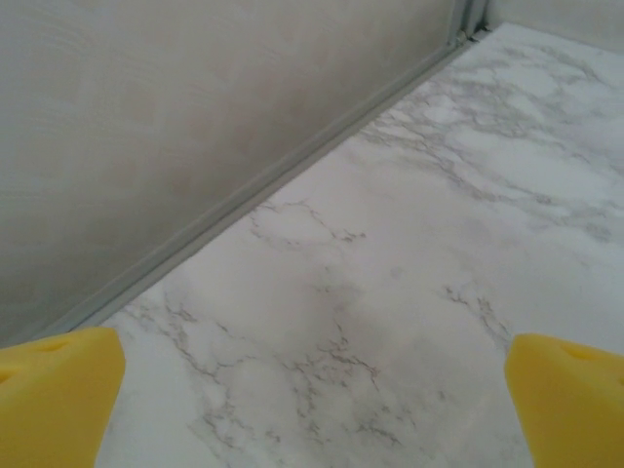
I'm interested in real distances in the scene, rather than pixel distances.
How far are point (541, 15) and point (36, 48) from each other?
486mm

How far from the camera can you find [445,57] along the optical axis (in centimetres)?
42.8

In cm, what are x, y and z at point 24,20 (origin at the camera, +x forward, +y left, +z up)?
(18.2, 13.8, 10.3)

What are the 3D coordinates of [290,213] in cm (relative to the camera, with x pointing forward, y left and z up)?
(28.1, 1.5, 1.5)

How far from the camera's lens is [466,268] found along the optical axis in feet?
0.79

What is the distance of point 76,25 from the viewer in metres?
0.20

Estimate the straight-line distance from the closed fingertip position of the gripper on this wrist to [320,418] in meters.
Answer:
0.12

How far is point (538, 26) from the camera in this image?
429 mm

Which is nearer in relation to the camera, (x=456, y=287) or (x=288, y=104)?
(x=456, y=287)

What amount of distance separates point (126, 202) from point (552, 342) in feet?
0.90

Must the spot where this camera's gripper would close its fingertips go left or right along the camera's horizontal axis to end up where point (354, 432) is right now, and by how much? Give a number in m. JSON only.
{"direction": "right", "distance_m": 0.021}

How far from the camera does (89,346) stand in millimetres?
82

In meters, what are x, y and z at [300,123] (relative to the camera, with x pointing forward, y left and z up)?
(0.362, 0.009, 0.105)

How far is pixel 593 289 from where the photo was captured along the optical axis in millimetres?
223

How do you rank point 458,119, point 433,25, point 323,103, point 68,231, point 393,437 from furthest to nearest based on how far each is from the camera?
point 433,25 → point 323,103 → point 458,119 → point 68,231 → point 393,437

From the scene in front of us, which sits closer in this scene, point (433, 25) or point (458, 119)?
point (458, 119)

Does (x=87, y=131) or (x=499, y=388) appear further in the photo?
(x=87, y=131)

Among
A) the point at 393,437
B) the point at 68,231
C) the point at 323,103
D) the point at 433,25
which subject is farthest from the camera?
the point at 433,25

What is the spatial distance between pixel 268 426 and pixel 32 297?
0.19 m

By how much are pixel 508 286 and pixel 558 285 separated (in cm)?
2.9

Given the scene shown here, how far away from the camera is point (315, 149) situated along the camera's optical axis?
34.7 cm

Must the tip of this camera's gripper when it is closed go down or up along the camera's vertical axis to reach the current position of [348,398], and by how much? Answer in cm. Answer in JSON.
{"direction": "down", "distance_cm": 5.7}

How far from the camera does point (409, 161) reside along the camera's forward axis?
11.91 inches

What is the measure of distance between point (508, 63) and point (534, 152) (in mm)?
131

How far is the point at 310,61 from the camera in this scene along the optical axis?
333mm

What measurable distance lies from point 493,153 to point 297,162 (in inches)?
6.34

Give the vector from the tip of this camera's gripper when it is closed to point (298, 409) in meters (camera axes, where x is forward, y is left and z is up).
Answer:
(0.104, 0.007, -0.063)
